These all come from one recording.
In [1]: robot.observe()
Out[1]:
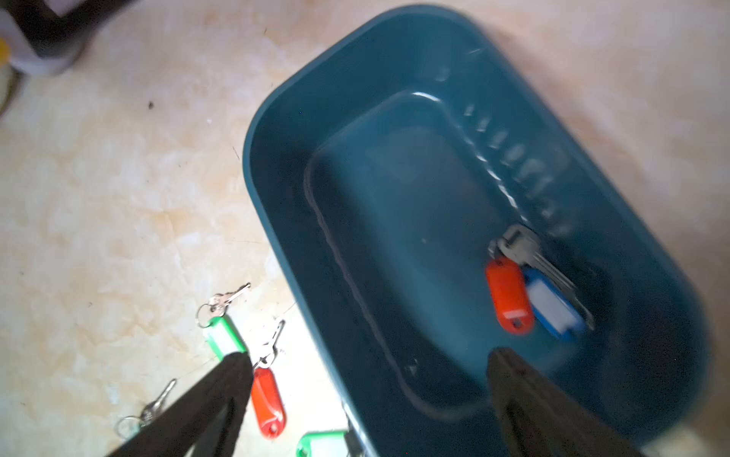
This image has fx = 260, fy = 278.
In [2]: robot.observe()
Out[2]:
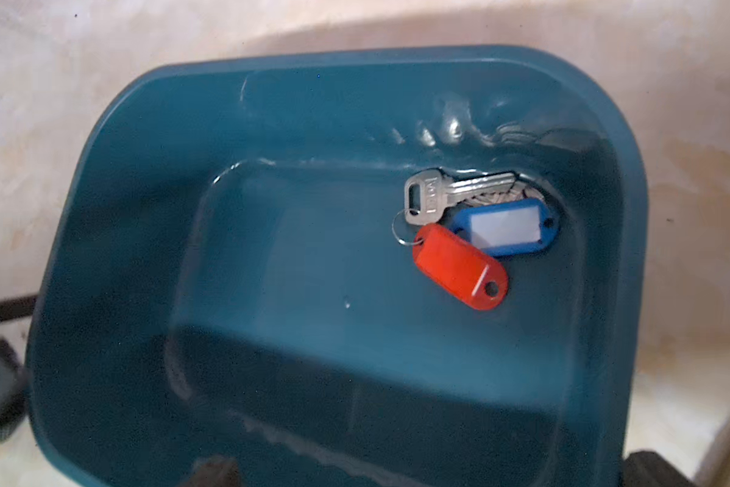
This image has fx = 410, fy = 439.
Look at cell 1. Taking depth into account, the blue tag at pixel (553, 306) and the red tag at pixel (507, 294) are 3.2 cm apart.
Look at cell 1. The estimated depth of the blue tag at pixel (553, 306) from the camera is 17.2 cm.
